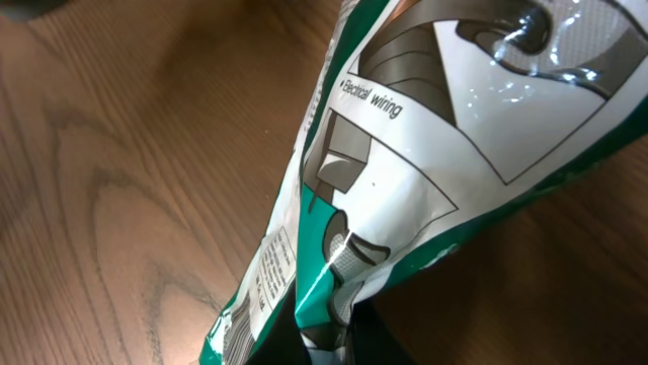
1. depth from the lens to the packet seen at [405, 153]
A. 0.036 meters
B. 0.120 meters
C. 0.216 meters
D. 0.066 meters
D
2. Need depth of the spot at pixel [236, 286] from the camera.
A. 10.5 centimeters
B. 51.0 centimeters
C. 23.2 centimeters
C
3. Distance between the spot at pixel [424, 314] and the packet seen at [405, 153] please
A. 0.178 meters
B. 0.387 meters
A
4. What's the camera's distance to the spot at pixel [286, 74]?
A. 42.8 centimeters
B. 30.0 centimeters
B
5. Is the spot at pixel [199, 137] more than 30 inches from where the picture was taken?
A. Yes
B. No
B
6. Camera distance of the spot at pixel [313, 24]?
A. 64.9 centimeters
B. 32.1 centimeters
B
